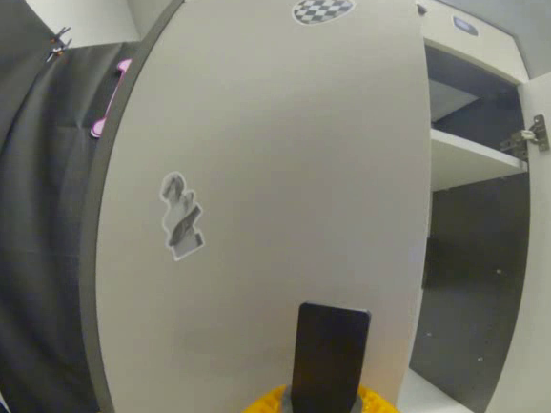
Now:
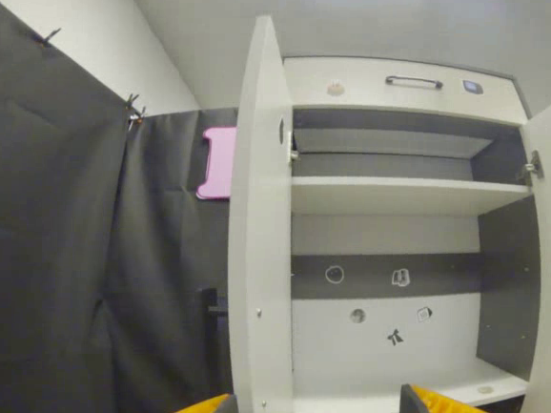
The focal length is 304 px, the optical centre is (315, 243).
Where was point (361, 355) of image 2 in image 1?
hidden
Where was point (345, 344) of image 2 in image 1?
hidden
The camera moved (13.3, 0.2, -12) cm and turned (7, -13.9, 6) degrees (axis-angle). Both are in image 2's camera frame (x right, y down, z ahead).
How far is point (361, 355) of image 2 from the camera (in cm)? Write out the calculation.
In image 1: hidden, so can't triangulate
Estimated depth ≈ 74.1 cm
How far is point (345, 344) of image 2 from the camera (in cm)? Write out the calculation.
In image 1: hidden, so can't triangulate
Estimated depth ≈ 74.5 cm
